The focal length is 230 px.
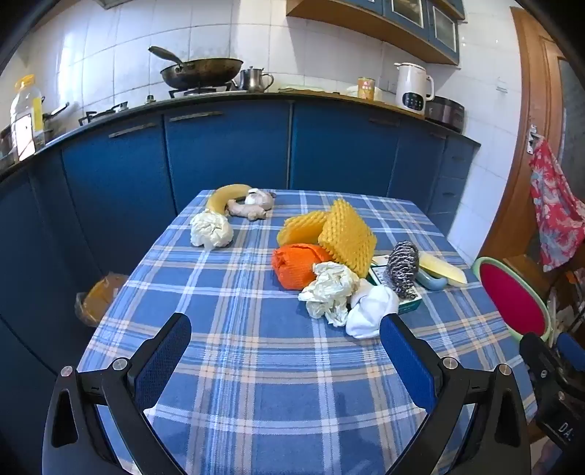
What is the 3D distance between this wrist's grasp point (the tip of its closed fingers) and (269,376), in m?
0.09

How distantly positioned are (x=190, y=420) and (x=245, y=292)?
15.9cm

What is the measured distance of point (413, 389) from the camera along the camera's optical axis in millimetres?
65

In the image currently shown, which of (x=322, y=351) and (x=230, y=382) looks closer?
(x=230, y=382)

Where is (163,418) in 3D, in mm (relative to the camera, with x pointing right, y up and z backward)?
(-105, -143, -128)

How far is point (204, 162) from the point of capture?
60.3 cm

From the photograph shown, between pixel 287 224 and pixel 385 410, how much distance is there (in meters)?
0.22

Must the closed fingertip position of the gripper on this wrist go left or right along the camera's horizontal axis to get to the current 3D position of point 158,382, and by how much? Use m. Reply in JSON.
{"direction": "left", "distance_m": 0.051}

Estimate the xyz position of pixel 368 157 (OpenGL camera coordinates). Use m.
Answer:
(0.312, 0.353, -0.775)

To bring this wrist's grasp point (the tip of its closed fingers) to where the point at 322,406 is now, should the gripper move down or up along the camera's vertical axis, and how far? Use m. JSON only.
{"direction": "down", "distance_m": 0.096}

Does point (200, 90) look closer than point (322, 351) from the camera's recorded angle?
No

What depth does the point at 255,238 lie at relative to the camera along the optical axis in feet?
1.17

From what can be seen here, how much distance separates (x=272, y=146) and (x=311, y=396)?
0.66m

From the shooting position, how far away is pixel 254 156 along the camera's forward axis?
2.123ft

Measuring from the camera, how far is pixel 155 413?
13.1 centimetres

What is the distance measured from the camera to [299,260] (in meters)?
0.25

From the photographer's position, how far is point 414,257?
23.6 cm

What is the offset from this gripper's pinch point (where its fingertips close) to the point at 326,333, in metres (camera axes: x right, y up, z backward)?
(0.040, -0.051, -0.088)

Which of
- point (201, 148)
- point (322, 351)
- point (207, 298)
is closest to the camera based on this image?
point (322, 351)

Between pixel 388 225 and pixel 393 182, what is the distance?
61.4 centimetres

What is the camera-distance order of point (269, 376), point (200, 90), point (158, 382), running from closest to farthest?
point (158, 382)
point (269, 376)
point (200, 90)

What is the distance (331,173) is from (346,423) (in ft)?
2.49

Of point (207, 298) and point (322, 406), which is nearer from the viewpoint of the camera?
point (322, 406)

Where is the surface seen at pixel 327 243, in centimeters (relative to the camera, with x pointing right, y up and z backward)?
(4.3, 0.7, -23.8)

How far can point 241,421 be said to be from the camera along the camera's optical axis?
0.460ft

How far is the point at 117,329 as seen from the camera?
0.19 meters

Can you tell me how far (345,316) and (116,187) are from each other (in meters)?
0.71
